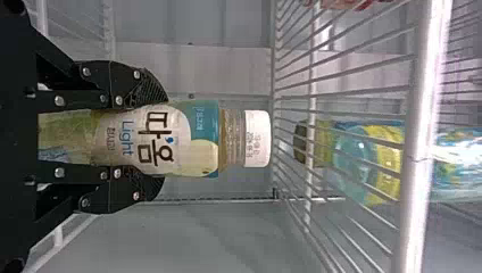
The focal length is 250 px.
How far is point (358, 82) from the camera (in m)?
0.467
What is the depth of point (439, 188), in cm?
18.7
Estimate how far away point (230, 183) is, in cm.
46.7
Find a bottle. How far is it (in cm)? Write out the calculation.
Pixel: (183, 139)
Endpoints: (154, 105), (154, 175)
Span in pixels = 175 - 105 = 70 px
Actual span: about 4.5 cm
Depth = focal length * actual span / span in pixels = 250 * 4.5 / 70 = 16.1 cm
